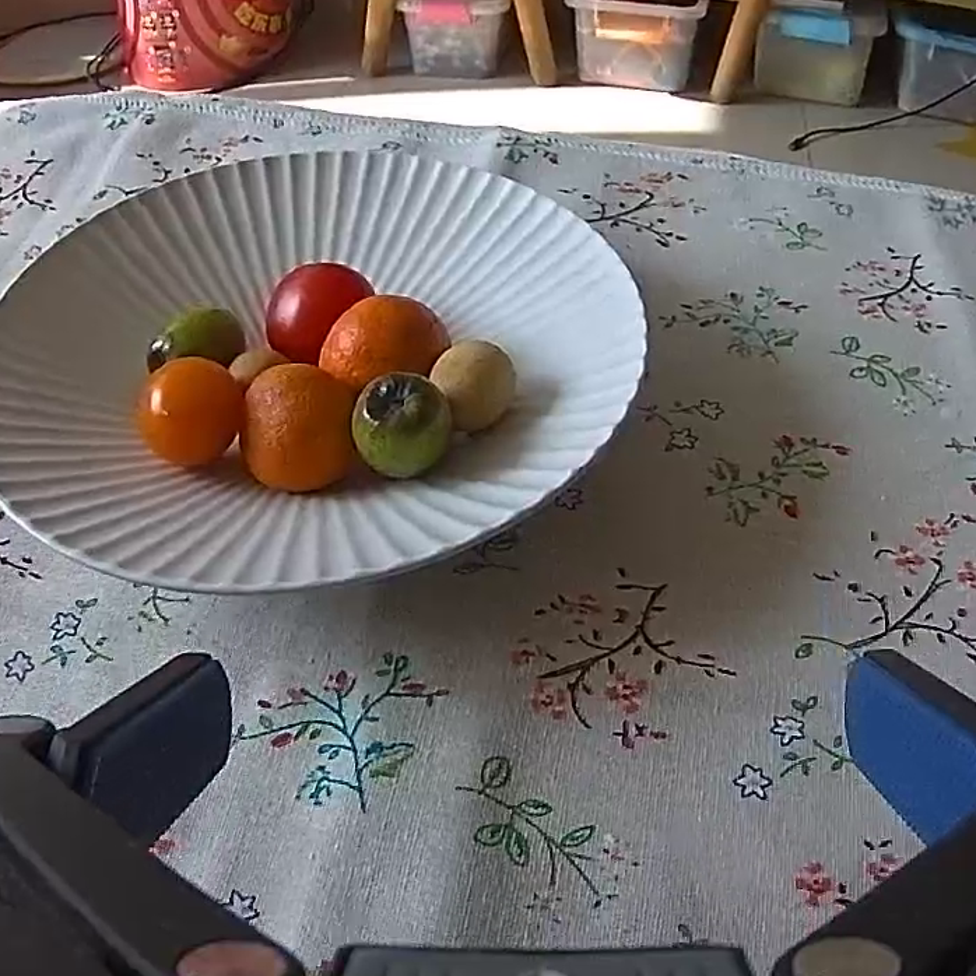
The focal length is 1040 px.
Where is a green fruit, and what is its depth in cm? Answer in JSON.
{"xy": [402, 421], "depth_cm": 27.2}
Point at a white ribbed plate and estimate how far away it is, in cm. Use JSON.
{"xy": [494, 256], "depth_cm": 35.9}
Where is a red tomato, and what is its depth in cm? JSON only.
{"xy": [316, 295], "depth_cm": 32.8}
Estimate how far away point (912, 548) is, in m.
0.30
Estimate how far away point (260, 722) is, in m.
0.25
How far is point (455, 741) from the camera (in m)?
0.25
